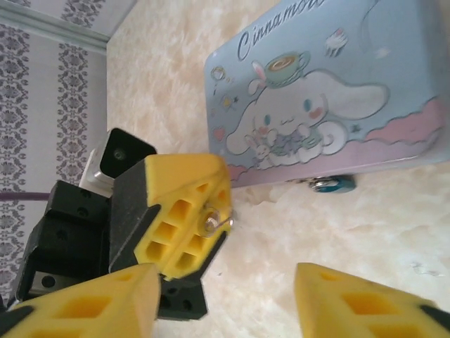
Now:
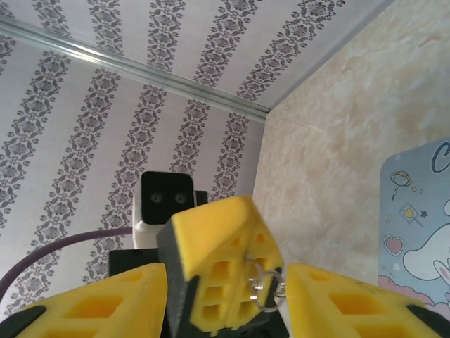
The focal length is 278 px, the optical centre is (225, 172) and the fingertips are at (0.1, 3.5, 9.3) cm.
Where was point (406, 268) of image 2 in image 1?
[228, 150]
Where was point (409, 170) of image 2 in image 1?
[223, 63]
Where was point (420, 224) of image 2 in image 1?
[234, 109]
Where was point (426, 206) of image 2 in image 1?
[237, 92]
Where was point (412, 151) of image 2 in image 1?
[224, 46]
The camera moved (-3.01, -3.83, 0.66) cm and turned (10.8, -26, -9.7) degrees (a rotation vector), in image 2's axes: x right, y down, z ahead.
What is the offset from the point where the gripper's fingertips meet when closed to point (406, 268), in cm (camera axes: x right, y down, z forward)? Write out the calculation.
Match in image 1: (228, 150)
Lens distortion: small
Corrected for the turn = (228, 150) rotated by (-10.8, 26, 9.7) degrees = (364, 217)
Disparity in y = 217 − 268 = -51 px
Pixels from centre = 217 − 172 = 45 px
Depth = (focal length × move down − pixels from centre × move ahead) / disparity = (278 × (-3.83) − 45 × 0.66) / (-51) = (-1064.74 − 29.7) / (-51) = -1094.44 / (-51) = 21.5 cm
Right of the camera ≈ 14.3 cm
Down from the camera ≈ 7.5 cm
From the fingertips = (right, down, depth) − fingertips = (14.3, 7.5, 21.5) − (0.1, 3.5, 9.3) = (14.2, 4.0, 12.2) cm
Between the fingers? no
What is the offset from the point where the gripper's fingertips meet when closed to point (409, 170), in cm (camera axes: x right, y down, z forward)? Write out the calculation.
Match in image 1: (223, 63)
Lens distortion: small
Corrected for the turn = (223, 63) rotated by (-10.8, 26, 9.7) degrees = (370, 124)
Disparity in y = 124 − 170 = -46 px
Pixels from centre = 124 − 172 = -48 px
Depth = (focal length × move down − pixels from centre × move ahead) / disparity = (278 × (-3.83) − (-48) × 0.66) / (-46) = (-1064.74 − (-31.68)) / (-46) = -1033.06 / (-46) = 22.5 cm
Right of the camera ≈ 15.2 cm
Down from the camera ≈ -0.2 cm
From the fingertips = (right, down, depth) − fingertips = (15.2, -0.2, 22.5) − (0.1, 3.5, 9.3) = (15.1, -3.7, 13.2) cm
Between the fingers? no
